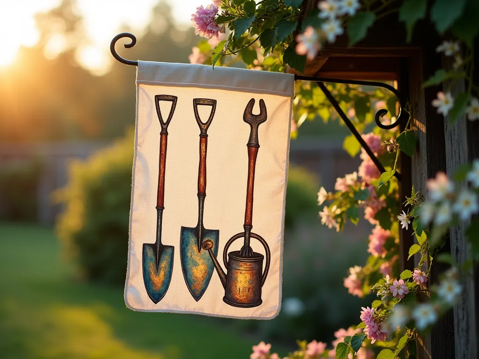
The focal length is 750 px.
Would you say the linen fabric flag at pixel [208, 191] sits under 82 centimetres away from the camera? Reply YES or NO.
NO

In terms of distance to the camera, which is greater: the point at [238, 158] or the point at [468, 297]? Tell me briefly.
the point at [238, 158]

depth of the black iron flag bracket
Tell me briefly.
Maybe 129 centimetres.

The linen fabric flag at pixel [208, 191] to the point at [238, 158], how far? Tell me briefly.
Roughly 7 centimetres.

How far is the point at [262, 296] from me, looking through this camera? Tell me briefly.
Maybe 121 centimetres.

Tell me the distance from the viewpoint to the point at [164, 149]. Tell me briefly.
Approximately 120 centimetres.

